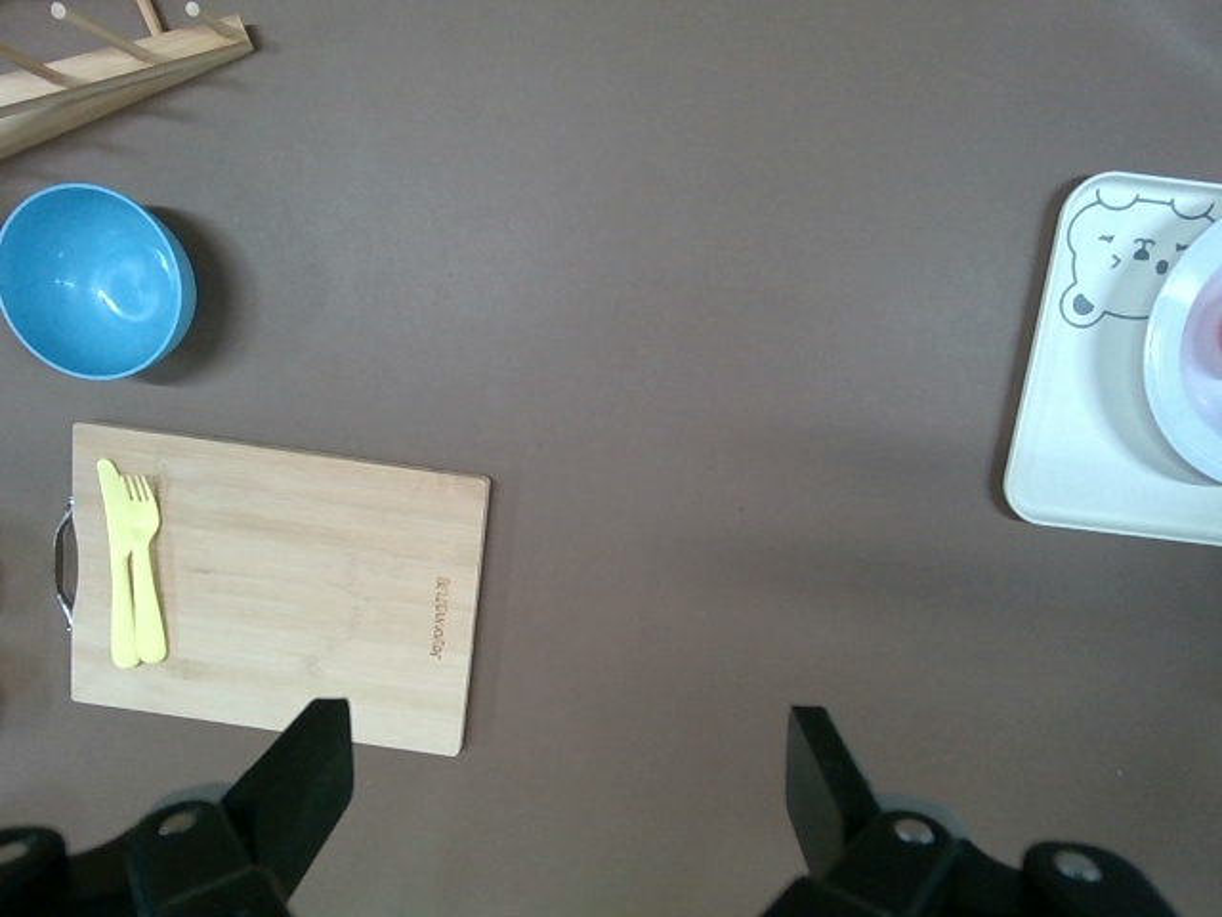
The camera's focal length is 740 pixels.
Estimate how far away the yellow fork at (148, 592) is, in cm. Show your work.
Physical size ≈ 15.4 cm
Opposite edges: (139, 477), (154, 662)
Size in pixels = √((154 − 139)² + (662 − 477)²) = 186 px
Depth = focal length × physical size / size in pixels = 740 × 15.4 / 186 = 61.3 cm
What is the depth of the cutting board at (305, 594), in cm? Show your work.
Physical size ≈ 32.6 cm
Opposite edges: (78, 563), (473, 617)
Size in pixels = √((473 − 78)² + (617 − 563)²) = 399 px
Depth = focal length × physical size / size in pixels = 740 × 32.6 / 399 = 60.5 cm
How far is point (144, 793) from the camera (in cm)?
64.0
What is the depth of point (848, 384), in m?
0.58
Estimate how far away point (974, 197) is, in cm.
55.3
